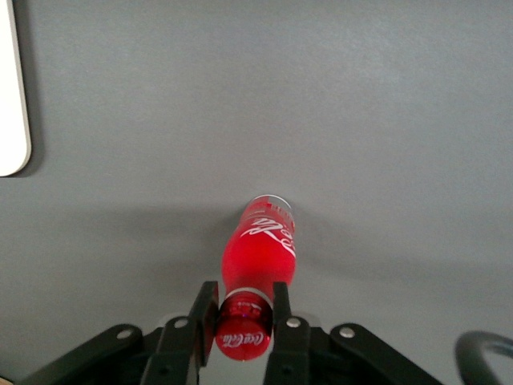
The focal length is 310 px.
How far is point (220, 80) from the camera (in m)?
0.302
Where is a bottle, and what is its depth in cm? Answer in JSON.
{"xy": [259, 253], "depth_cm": 18.2}
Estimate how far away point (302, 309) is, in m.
0.339
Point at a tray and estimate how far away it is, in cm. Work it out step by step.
Pixel: (10, 120)
Edges: (16, 22), (16, 172)
Size in the image = 172 − 22 = 150 px
True size ≈ 15.0 cm
Distance from the camera = focal length × true size / size in the image = 310 × 15.0 / 150 = 31.0 cm
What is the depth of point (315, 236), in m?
0.324
